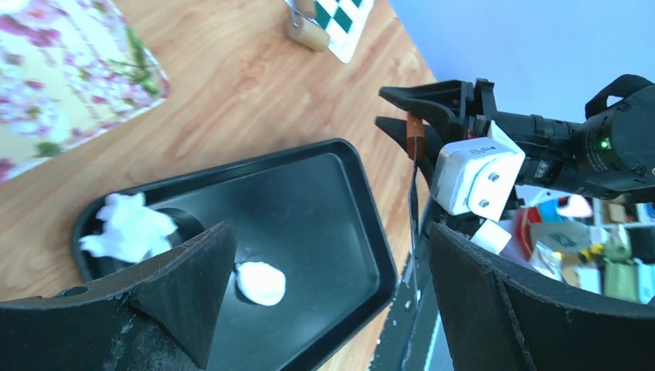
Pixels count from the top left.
Between pixel [436, 64] and pixel [65, 236], the one lying at greater depth is pixel [436, 64].
Between pixel [488, 160] and pixel [563, 30], the one lying at greater depth is pixel [563, 30].
Between pixel [79, 241] and pixel [222, 338], the one lying at greater depth is pixel [222, 338].
The vector from pixel [488, 160] to pixel [436, 64] has a length of 63.7 centimeters.
Measured from the camera, pixel [186, 190] is 32.4 centimeters away.
From pixel [65, 236] to pixel [563, 30] it is 79.9 centimeters.
